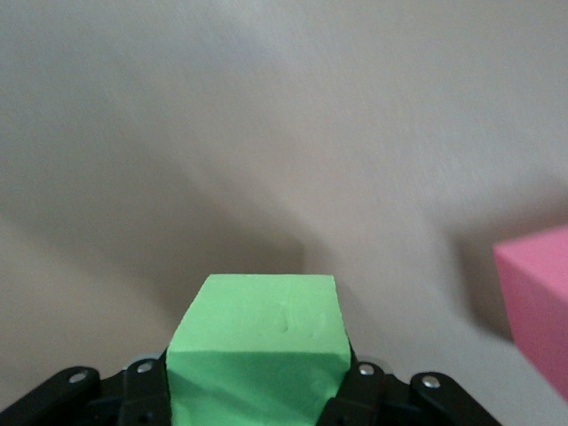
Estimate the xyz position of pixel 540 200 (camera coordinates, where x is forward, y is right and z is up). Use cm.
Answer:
(17.0, 12.7, 0.8)

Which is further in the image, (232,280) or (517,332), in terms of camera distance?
(517,332)

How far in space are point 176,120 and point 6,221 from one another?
0.117 meters

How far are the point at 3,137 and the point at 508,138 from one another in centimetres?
25.9

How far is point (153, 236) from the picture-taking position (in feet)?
0.620

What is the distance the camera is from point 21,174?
0.186 meters

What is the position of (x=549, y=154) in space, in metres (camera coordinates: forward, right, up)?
(0.165, 0.127, 0.030)

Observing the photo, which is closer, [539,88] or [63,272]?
[539,88]

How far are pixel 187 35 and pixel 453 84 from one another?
5.08 inches

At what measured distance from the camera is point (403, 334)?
0.192 meters

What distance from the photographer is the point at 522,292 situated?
0.161m

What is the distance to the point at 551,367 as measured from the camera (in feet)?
0.520

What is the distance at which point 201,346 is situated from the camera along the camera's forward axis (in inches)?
4.12

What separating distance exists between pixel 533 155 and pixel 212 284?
0.536 feet

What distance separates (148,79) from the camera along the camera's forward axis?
170 mm

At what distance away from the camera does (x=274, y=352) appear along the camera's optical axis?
10.2cm

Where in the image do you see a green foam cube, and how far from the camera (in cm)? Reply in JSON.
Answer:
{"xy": [258, 346], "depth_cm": 10.4}

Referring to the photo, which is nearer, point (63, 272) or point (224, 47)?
point (224, 47)
